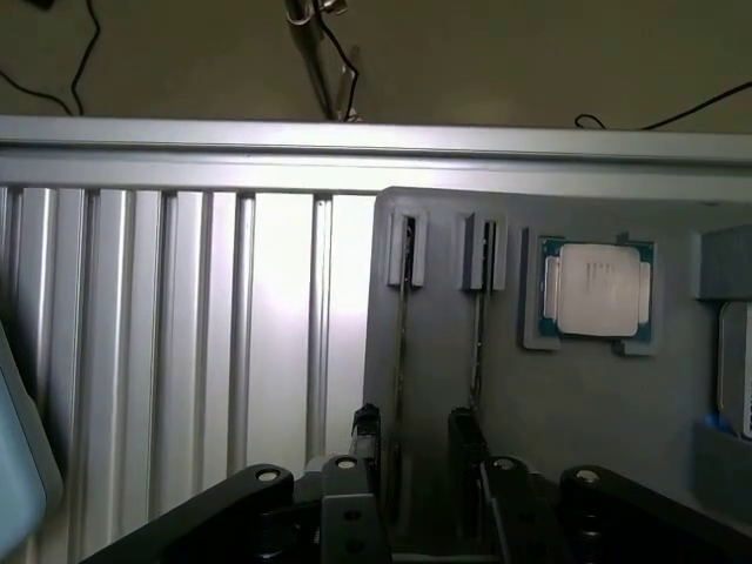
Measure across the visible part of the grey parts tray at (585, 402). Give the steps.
Real size ≈ 17.0 cm
Opposite edges: (365, 364), (714, 380)
Size in the image = √((714 − 365)² + (380 − 364)²) = 349 px
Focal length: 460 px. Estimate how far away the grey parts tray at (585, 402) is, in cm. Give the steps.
Depth = focal length × real size ÷ size in the image = 460 × 17.0 ÷ 349 = 22.4 cm
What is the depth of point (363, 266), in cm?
23.0
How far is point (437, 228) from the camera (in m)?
0.226
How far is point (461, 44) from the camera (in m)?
1.056
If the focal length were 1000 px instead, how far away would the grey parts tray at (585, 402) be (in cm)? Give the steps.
Depth = focal length × real size ÷ size in the image = 1000 × 17.0 ÷ 349 = 48.7 cm
